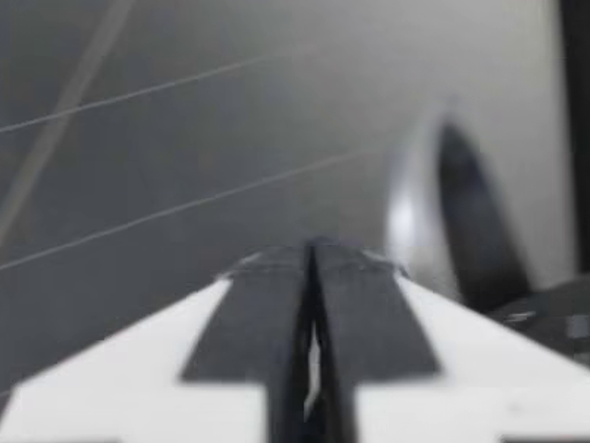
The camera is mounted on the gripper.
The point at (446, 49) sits 39.2 cm from the camera.
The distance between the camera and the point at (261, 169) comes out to 37.6 cm.
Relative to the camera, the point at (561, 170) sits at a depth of 43.6 cm.
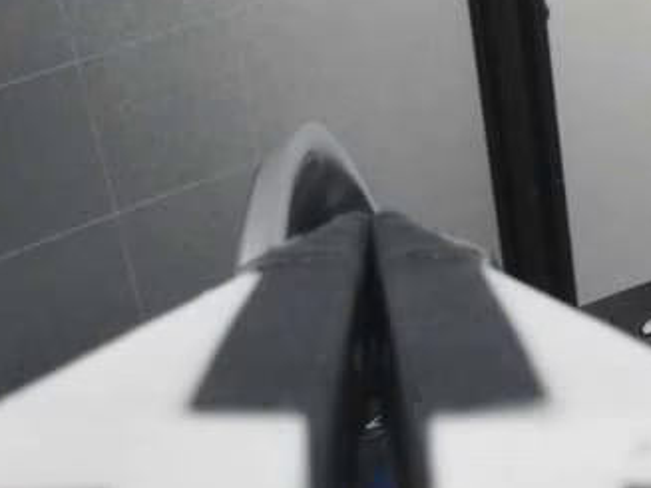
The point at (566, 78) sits 45.1 cm from the camera.
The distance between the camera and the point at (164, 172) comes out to 38.9 cm.
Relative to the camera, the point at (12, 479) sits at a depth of 6.4 cm.
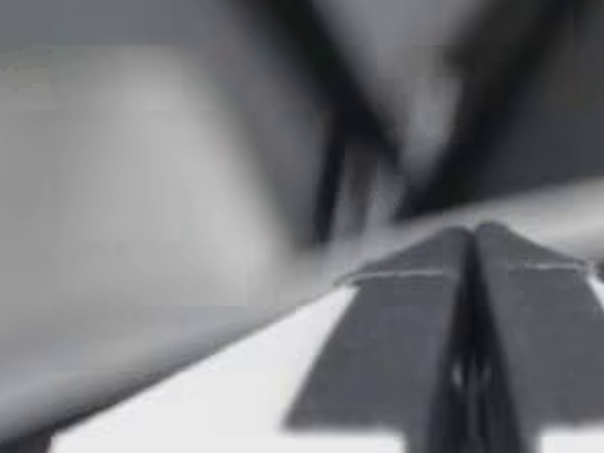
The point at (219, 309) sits 21.1 cm from the camera.
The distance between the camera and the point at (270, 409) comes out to 7.6 cm.
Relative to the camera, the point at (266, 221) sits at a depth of 23.5 cm.
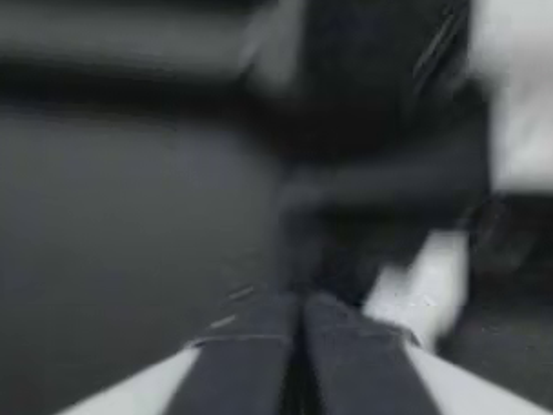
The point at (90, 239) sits 55.3 cm from the camera.
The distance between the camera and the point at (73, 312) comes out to 52.0 cm.
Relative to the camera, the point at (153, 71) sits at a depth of 65.4 cm.
